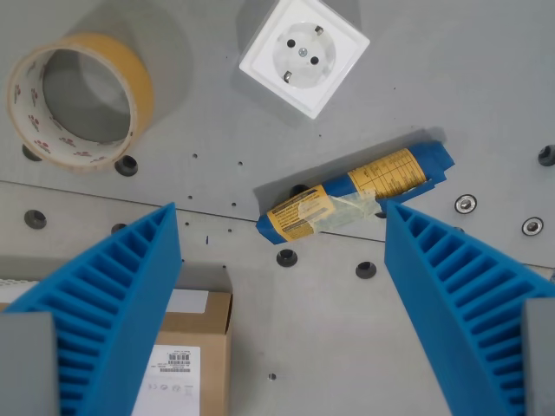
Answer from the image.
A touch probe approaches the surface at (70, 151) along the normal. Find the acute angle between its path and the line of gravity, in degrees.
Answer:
Around 89 deg
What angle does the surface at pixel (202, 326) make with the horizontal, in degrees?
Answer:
Around 87 deg
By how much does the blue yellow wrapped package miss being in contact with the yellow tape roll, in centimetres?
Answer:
Around 10.7 centimeters
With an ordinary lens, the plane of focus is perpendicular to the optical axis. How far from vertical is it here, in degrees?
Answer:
Around 65 deg
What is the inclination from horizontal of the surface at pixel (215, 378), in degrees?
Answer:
Around 1 deg
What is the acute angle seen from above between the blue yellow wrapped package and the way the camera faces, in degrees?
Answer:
Around 66 deg
